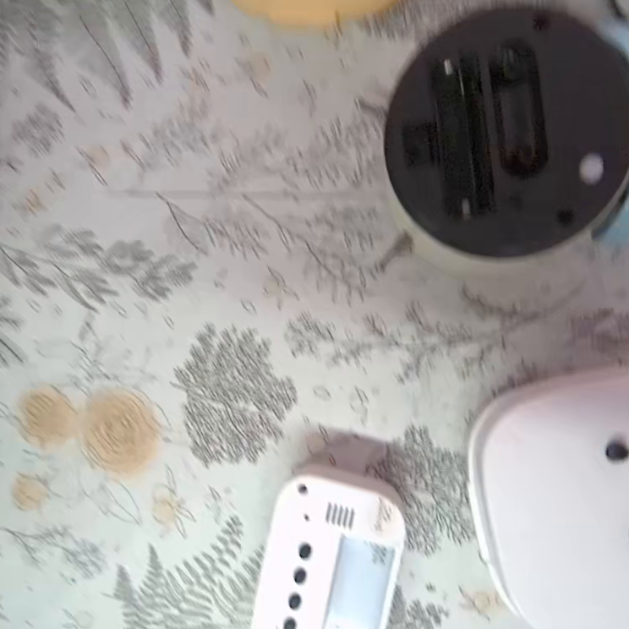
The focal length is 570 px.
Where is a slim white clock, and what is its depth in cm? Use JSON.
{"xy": [325, 596], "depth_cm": 23.6}
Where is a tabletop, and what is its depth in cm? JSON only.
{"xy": [84, 366], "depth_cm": 28.5}
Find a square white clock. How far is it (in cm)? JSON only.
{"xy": [610, 505], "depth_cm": 20.7}
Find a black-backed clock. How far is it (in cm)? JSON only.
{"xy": [509, 139], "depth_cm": 20.1}
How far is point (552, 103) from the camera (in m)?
0.198
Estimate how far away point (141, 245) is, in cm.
28.0
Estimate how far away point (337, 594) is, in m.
0.243
